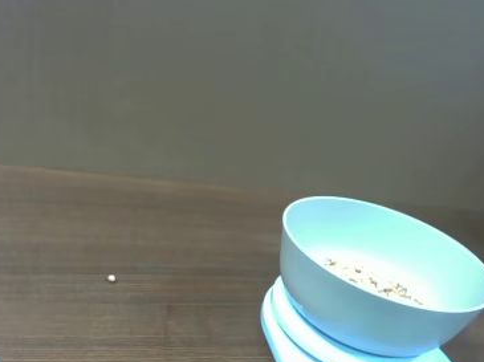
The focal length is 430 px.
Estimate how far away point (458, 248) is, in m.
0.37
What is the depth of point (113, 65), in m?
0.54
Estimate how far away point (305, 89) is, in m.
0.60
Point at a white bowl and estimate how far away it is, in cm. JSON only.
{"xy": [340, 228], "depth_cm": 41.8}
